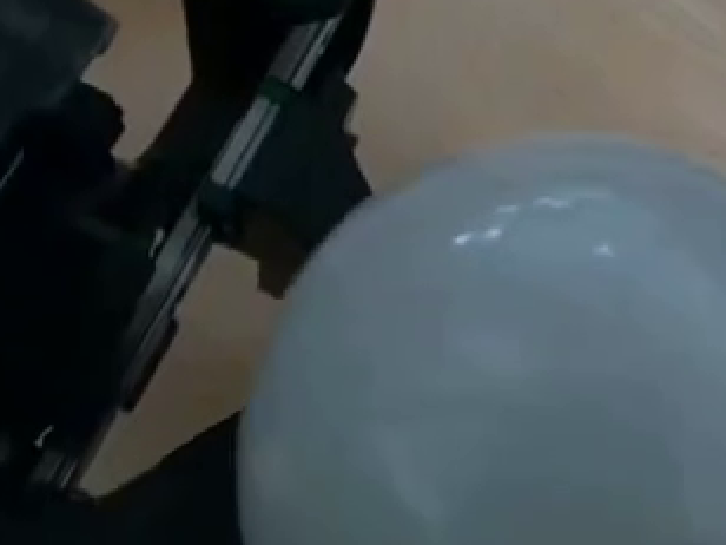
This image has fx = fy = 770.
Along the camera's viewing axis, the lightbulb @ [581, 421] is 6.2 centimetres out.
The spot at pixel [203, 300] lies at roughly 22.6 centimetres from the camera.
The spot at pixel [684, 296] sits 6.4 centimetres from the camera.
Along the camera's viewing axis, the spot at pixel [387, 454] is 6.6 centimetres out.
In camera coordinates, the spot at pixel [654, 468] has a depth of 6.1 centimetres.
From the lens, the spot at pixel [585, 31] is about 25.2 centimetres away.
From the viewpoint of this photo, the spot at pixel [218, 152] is 14.1 centimetres away.
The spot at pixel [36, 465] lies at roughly 12.2 centimetres from the camera.
